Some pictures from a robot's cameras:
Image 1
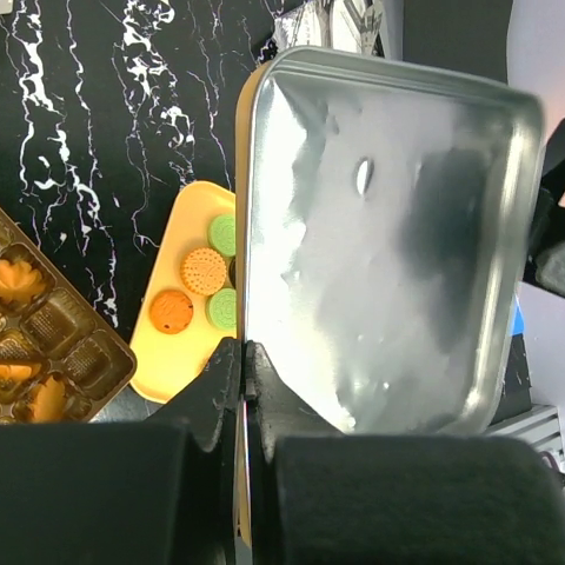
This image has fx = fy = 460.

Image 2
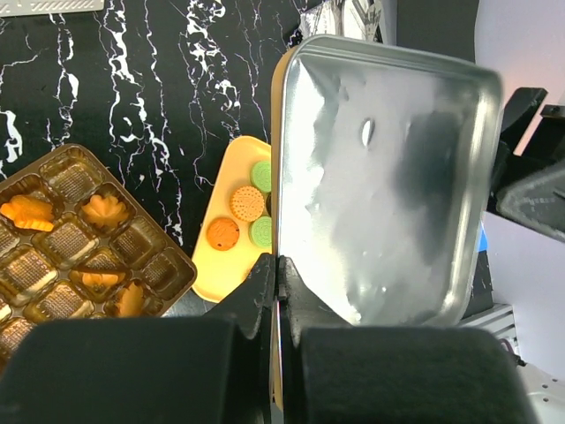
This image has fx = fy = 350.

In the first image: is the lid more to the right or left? right
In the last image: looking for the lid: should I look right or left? right
